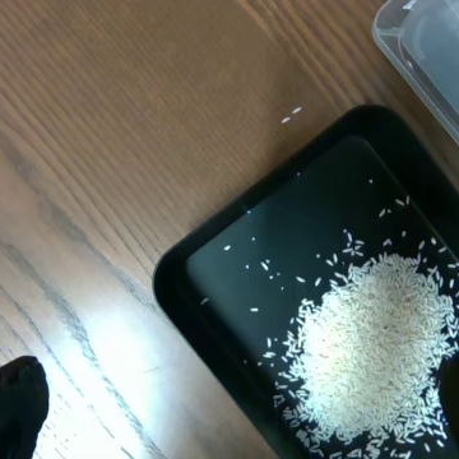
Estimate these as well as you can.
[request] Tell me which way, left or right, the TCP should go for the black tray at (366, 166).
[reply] right
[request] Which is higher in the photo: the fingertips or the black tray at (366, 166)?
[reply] the black tray at (366, 166)
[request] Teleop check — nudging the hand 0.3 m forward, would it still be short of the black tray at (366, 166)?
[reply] nope
